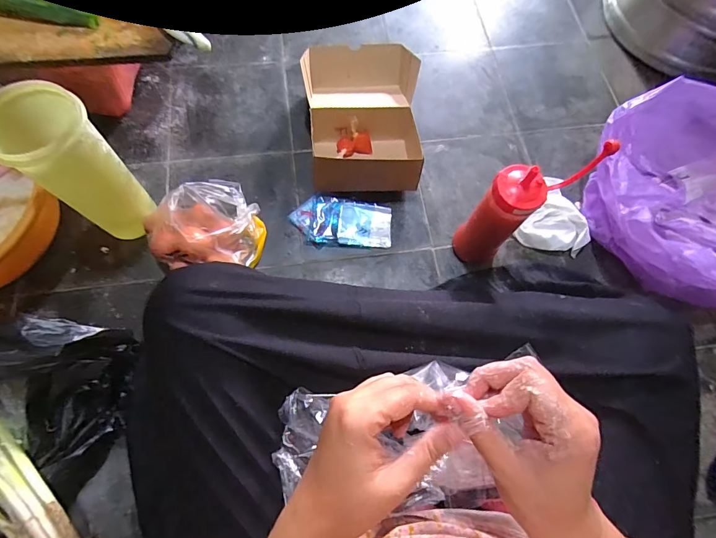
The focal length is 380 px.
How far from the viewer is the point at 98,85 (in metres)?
0.55

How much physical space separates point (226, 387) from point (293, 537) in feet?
0.45

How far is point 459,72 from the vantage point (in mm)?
722

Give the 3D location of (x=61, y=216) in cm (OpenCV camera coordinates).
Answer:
(-42.8, -7.6, 54.9)

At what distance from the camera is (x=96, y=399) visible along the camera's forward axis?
0.45 metres

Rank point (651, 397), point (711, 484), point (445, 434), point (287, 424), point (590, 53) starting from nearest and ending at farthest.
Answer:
point (445, 434) < point (287, 424) < point (651, 397) < point (711, 484) < point (590, 53)

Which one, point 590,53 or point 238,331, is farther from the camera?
point 590,53

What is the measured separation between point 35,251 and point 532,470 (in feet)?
2.06

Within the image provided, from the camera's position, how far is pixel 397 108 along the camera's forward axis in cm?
61.4

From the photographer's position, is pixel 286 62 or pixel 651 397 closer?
pixel 651 397

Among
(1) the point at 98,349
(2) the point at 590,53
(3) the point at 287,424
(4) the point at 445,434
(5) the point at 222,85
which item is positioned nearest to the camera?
(4) the point at 445,434

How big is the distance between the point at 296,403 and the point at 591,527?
0.748 feet

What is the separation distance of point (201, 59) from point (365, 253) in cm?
47.6

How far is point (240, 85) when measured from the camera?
0.68 m

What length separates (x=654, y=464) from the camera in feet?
1.22

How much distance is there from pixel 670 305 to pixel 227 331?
613 mm

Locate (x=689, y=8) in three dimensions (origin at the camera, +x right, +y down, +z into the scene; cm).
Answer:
(57.7, -45.2, 66.2)

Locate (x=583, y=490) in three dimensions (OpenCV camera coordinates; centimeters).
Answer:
(13.1, 12.8, 22.1)

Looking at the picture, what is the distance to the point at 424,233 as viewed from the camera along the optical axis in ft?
1.97

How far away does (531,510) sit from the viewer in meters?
0.23

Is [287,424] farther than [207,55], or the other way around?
[207,55]

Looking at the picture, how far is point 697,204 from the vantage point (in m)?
0.58

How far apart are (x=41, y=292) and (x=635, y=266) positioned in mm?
846
